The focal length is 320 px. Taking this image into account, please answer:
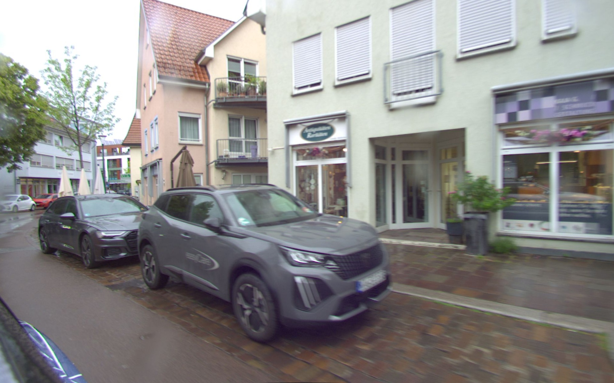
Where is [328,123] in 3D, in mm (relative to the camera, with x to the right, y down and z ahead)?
(651, -1629, 7963)

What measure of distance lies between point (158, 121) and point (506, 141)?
14.6 m

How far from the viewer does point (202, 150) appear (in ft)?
50.3

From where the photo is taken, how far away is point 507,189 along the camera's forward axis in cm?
587

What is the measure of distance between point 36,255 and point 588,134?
476 inches

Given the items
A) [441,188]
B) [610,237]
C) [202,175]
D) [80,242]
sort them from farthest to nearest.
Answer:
[202,175], [441,188], [80,242], [610,237]

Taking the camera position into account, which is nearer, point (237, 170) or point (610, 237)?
point (610, 237)

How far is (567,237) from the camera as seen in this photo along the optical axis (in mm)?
5470

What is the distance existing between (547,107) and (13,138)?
33.1 metres

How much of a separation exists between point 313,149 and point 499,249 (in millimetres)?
4662

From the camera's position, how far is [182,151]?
43.0 feet

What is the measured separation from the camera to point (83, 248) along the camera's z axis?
21.5ft

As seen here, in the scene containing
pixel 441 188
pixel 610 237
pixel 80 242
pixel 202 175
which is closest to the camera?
pixel 610 237

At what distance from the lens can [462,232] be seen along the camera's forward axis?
6565 millimetres

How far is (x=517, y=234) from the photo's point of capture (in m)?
5.88

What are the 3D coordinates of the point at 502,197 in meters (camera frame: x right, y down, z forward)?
(3.74, 0.13, 5.96)

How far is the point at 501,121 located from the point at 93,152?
208 feet

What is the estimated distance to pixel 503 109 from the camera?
5909 millimetres

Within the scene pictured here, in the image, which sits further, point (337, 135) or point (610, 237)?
point (337, 135)

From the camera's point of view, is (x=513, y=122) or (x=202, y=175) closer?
(x=513, y=122)

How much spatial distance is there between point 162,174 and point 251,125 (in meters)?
4.89

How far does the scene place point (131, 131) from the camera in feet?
102

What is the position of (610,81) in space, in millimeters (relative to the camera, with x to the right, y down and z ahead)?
(4896, -1686, 5071)
